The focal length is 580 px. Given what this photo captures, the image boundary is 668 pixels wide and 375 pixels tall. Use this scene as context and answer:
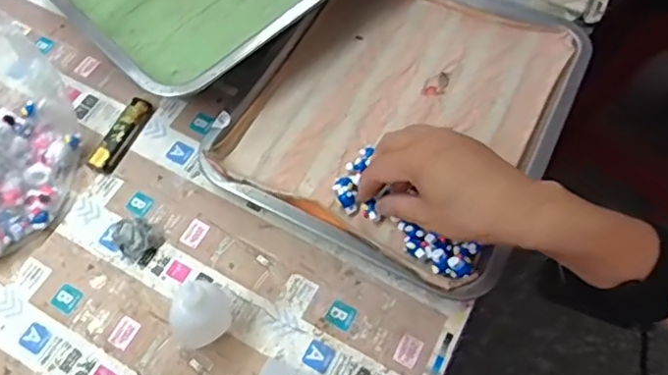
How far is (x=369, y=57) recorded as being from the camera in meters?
0.570

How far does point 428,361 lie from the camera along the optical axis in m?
0.436

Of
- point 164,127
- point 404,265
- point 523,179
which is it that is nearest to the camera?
point 523,179

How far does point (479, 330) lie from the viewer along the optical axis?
1.145m

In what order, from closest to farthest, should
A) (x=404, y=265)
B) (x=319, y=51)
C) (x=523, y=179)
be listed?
(x=523, y=179), (x=404, y=265), (x=319, y=51)

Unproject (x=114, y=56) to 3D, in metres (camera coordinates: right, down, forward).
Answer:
(-0.188, -0.112, 0.481)

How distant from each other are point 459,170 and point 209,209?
0.204 m

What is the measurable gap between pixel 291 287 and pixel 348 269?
4.7cm

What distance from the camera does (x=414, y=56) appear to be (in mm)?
574

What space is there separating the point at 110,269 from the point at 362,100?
0.272 m

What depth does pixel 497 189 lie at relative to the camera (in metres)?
0.390

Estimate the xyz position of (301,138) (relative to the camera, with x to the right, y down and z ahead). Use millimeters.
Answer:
(-32, -44, 529)

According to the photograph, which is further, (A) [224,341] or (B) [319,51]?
(B) [319,51]

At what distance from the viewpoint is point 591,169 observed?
1.188m

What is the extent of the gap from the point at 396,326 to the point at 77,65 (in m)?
0.382

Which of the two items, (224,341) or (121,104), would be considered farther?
(121,104)

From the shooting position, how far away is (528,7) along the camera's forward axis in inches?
23.04

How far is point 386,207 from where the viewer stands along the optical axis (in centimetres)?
46.5

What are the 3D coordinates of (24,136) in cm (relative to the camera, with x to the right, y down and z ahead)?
(-26.5, -4.3, 47.2)

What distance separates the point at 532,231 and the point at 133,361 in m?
0.289

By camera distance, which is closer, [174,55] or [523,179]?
[523,179]

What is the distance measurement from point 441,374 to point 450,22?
338mm

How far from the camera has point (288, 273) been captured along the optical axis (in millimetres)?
459
